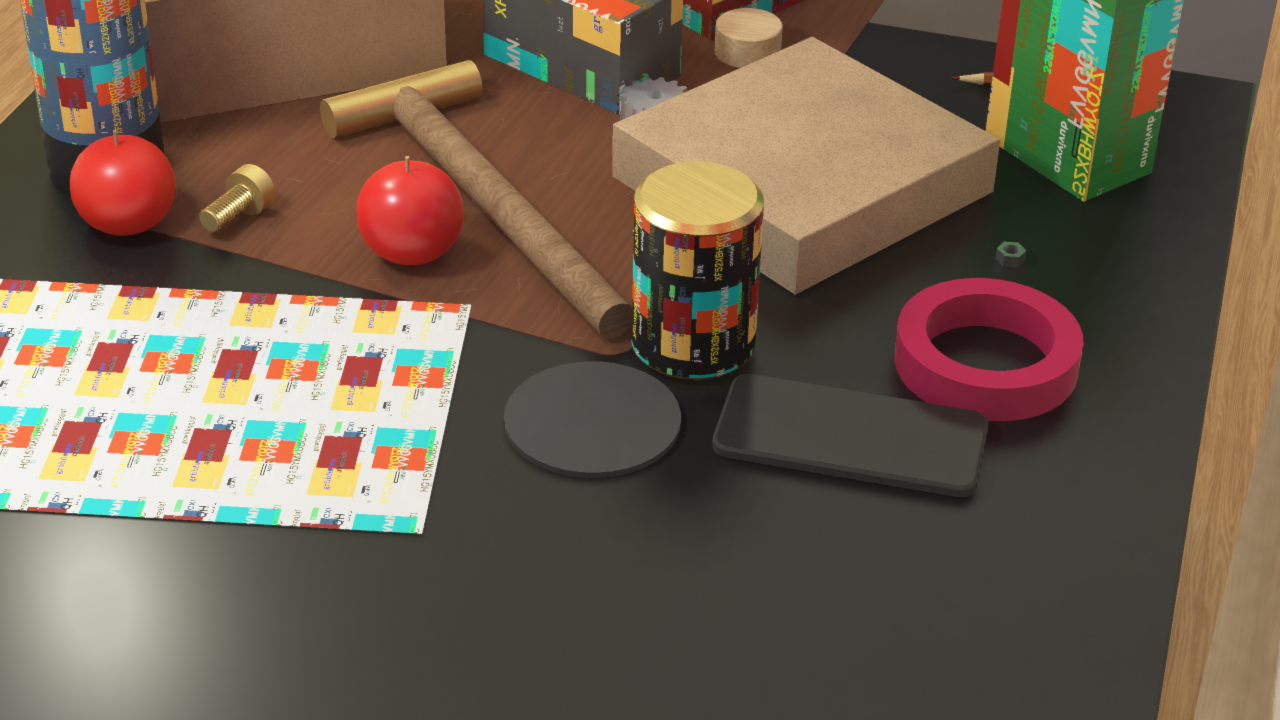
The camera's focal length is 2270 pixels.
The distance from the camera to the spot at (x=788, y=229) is 1.39 m.
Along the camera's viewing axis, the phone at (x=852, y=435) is 1.29 m out.
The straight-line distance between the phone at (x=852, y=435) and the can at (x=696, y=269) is 0.13 m.
